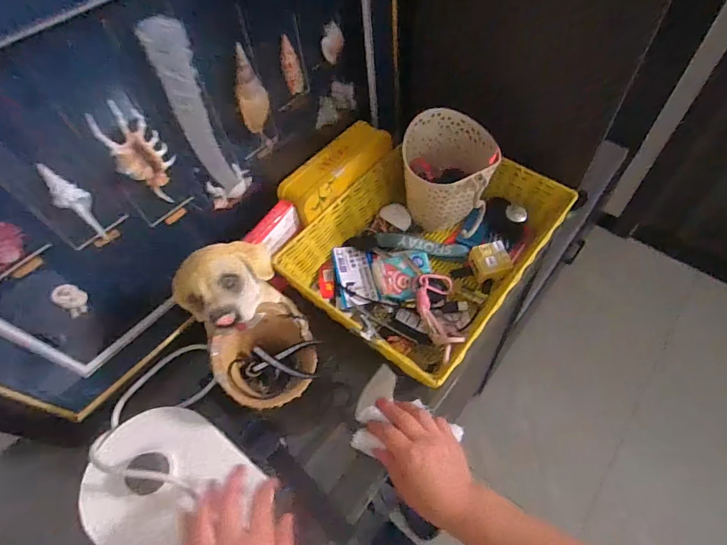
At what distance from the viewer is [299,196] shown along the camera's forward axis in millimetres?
530

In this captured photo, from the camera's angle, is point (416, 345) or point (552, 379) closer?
point (416, 345)

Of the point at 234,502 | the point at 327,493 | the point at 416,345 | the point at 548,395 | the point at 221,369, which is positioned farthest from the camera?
the point at 548,395

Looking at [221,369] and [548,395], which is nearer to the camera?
[221,369]

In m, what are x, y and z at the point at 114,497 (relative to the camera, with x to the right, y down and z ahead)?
(-0.254, 0.233, 0.462)

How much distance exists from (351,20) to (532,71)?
240 mm

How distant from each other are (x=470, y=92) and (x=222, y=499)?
0.571 metres

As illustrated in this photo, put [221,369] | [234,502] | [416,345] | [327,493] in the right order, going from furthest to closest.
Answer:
[327,493], [416,345], [221,369], [234,502]

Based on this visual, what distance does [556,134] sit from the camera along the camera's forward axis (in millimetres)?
546

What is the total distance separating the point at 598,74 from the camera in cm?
48.6

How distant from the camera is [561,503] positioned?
1.170 metres

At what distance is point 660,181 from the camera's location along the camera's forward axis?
1340mm

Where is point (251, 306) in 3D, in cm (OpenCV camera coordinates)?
(-10.9, 3.3, 42.9)

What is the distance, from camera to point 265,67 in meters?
0.489

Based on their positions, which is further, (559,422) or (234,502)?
(559,422)

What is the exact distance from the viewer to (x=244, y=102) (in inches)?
18.60

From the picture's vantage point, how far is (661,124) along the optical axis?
1264mm

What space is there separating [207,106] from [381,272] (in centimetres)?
27.4

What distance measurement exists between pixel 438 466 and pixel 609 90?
1.562ft

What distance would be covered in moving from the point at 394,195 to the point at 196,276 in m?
0.334

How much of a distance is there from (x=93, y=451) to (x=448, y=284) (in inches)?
17.08

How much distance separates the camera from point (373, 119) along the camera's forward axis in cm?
62.4

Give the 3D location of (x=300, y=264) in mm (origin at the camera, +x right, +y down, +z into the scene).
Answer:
(-79, -11, 556)
